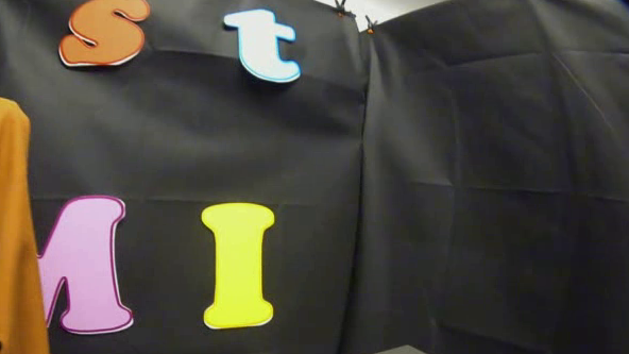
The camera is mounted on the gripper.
> Please tell me whether the surface at <512, 144> or the surface at <109, 74> is farther from the camera. Answer in a sentence.
In terms of distance to the camera, between the surface at <512, 144> and the surface at <109, 74> the larger belongs to the surface at <512, 144>.
> How far does the camera sit from the surface at <431, 43>? Answer in a sentence.
In this image, the depth of the surface at <431, 43> is roughly 37.5 in.
> how far away is the surface at <290, 54> from the camera in this shot
Answer in a sentence.
Measured from the camera, the surface at <290, 54> is 35.9 in away.
> Which object has the greater depth, the surface at <67, 350> or the surface at <353, 322>? Answer in a sentence.
Measured from the camera, the farther of the surface at <67, 350> and the surface at <353, 322> is the surface at <353, 322>.
> The surface at <493, 137> is how far from the camera? Answer in a sentence.
The distance between the lens and the surface at <493, 137> is 30.8 in.
